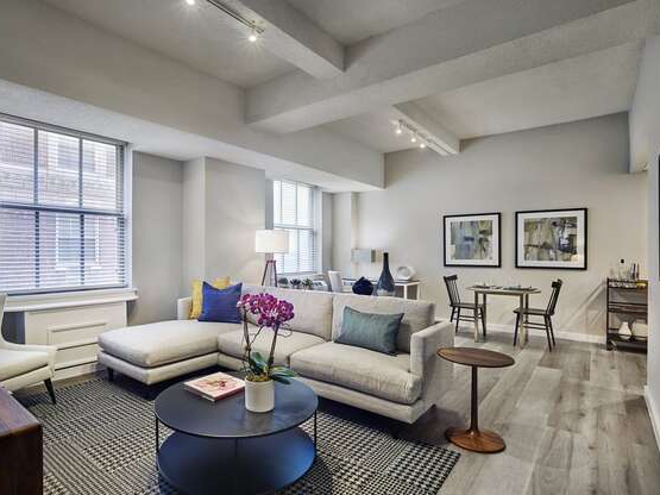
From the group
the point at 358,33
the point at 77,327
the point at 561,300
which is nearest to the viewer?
the point at 358,33

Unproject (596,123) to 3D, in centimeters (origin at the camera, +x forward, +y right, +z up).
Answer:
(534, 365, 170)

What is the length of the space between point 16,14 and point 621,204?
6.70 m

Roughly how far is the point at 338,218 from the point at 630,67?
4.93 meters

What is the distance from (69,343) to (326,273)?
14.9ft

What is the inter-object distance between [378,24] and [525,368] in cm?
369

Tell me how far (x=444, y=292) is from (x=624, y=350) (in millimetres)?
2496

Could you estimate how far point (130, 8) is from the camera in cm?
278

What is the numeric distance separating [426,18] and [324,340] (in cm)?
279

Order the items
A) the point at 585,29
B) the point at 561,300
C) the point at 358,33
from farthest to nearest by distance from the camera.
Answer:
the point at 561,300 > the point at 358,33 > the point at 585,29

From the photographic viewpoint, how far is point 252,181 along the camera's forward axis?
211 inches

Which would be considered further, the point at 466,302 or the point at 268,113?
the point at 466,302

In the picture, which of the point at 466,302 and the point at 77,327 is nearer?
the point at 77,327

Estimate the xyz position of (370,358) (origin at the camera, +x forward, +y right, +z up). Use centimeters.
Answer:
(282, 30, -82)

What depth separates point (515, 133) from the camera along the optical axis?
593cm

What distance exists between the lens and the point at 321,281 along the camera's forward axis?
666 centimetres

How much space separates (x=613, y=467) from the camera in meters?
2.32

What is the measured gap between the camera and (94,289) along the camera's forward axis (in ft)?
13.6

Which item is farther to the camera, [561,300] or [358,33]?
[561,300]

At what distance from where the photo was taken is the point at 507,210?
6.01 metres

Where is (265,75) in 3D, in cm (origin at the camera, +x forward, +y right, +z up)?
(390, -66, 176)

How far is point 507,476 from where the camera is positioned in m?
2.20

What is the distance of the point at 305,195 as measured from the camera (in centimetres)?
721
